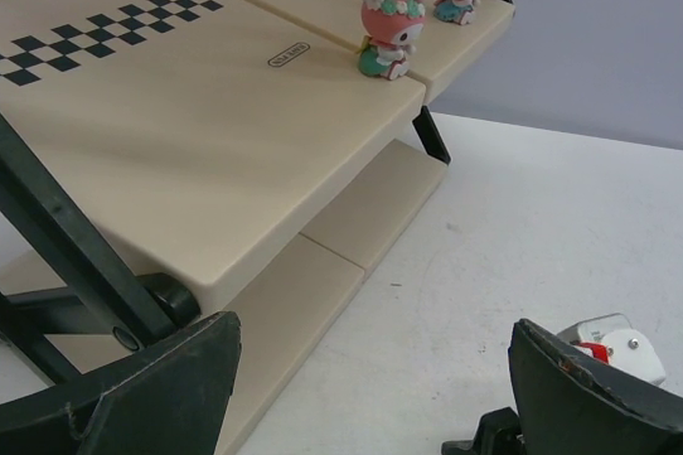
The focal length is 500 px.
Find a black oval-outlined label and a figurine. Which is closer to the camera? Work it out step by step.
Black oval-outlined label: pixel (300, 47), depth ≈ 34.3 cm
Figurine: pixel (393, 9), depth ≈ 29.7 cm
Comparison: 29.7 < 34.3
Closer to the camera: figurine
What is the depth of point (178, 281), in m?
0.198
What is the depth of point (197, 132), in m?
0.259
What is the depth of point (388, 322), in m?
0.494
